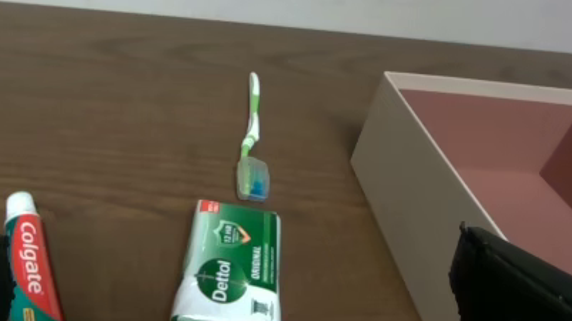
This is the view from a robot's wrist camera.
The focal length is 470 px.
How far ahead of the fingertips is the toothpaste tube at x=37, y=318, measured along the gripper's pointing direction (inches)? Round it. Approximately 3 inches.
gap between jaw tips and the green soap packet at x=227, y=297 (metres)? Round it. 0.17 metres, roughly.
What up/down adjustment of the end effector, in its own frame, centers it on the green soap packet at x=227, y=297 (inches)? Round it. The gripper should go 5 inches down.
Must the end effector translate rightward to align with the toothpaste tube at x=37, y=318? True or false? False.
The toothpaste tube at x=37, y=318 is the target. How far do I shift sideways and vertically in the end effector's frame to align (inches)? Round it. It's 4 inches left and 5 inches down in the gripper's frame.
